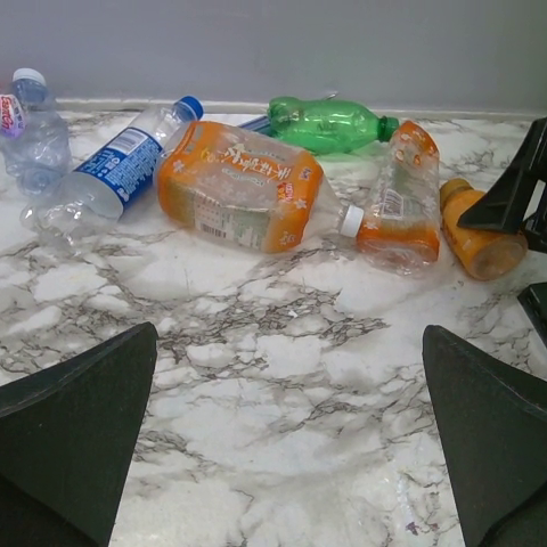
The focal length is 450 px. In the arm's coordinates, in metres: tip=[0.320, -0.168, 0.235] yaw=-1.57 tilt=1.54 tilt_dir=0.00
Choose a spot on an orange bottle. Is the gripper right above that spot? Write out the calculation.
Orange bottle: at (398, 238)
Where the gripper would land: (244, 492)
Offset right in the image ≈ 0.128 m
Offset up in the image ≈ 0.232 m
Image right, in the arm's axes = (cos(yaw), sin(yaw)) = (cos(-1.57), sin(-1.57)) = (0.001, -1.000)
Image up, in the arm's axes = (-sin(yaw), cos(yaw)) = (1.000, 0.001)
Move = offset right × image right + offset up × image up = 0.128 × (0.001, -1.000) + 0.232 × (1.000, 0.001) = (0.232, -0.128) m
Target = tip + move = (0.320, -0.168) + (0.232, -0.128) = (0.552, -0.296) m
Distance to move = √(0.232² + (-0.128)²) = 0.265 m
Lined up (within 0.02 m)? 0.265 ≥ 0.02, so no
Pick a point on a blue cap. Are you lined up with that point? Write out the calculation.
Blue cap: at (187, 105)
Where the gripper would land: (244, 492)
Offset right in the image ≈ -0.104 m
Offset up in the image ≈ 0.384 m
Image right, in the arm's axes = (cos(yaw), sin(yaw)) = (cos(-1.57), sin(-1.57)) = (0.001, -1.000)
Image up, in the arm's axes = (-sin(yaw), cos(yaw)) = (1.000, 0.001)
Move = offset right × image right + offset up × image up = -0.104 × (0.001, -1.000) + 0.384 × (1.000, 0.001) = (0.384, 0.104) m
Target = tip + move = (0.320, -0.168) + (0.384, 0.104) = (0.704, -0.064) m
Distance to move = √(0.384² + 0.104²) = 0.398 m
Lined up (within 0.02 m)? 0.398 ≥ 0.02, so no
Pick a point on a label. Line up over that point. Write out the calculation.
Label: at (124, 164)
Where the gripper would land: (244, 492)
Offset right in the image ≈ -0.142 m
Offset up in the image ≈ 0.265 m
Image right, in the arm's axes = (cos(yaw), sin(yaw)) = (cos(-1.57), sin(-1.57)) = (0.001, -1.000)
Image up, in the arm's axes = (-sin(yaw), cos(yaw)) = (1.000, 0.001)
Move = offset right × image right + offset up × image up = -0.142 × (0.001, -1.000) + 0.265 × (1.000, 0.001) = (0.265, 0.142) m
Target = tip + move = (0.320, -0.168) + (0.265, 0.142) = (0.585, -0.026) m
Distance to move = √(0.265² + 0.142²) = 0.301 m
Lined up before moving (within 0.02 m)? 0.301 ≥ 0.02, so no
